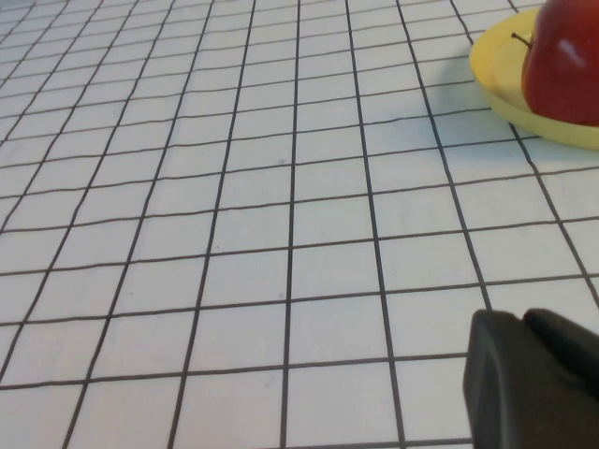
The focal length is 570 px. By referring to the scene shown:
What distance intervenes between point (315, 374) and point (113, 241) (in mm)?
163

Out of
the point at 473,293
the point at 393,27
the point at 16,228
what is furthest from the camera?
the point at 393,27

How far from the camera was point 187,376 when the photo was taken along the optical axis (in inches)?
10.66

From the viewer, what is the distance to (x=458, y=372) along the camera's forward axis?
0.823ft

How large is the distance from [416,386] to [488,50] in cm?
28.9

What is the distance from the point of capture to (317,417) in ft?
0.806

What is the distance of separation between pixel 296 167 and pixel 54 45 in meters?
0.372

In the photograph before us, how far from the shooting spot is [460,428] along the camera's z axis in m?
0.233

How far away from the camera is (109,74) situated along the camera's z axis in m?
0.530

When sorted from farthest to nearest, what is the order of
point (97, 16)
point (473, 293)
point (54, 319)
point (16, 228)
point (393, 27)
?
point (97, 16)
point (393, 27)
point (16, 228)
point (54, 319)
point (473, 293)

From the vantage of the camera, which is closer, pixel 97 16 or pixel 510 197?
pixel 510 197

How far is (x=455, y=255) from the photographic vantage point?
30.1 centimetres

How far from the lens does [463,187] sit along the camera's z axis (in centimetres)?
34.0

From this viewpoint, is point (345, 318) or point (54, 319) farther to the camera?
point (54, 319)

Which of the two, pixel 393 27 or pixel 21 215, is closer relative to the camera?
pixel 21 215

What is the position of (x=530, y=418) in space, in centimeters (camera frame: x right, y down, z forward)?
(3.1, 2.4, 7.5)

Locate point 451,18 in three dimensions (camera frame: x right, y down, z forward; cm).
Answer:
(13.8, -19.5, 50.8)

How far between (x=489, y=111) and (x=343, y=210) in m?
0.136

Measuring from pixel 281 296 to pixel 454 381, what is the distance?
0.097 m

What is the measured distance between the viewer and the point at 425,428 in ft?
0.771

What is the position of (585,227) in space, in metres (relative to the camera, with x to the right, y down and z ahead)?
(0.152, -0.005, 0.302)

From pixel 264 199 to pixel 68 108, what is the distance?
0.775 ft

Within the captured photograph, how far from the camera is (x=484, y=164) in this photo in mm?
354
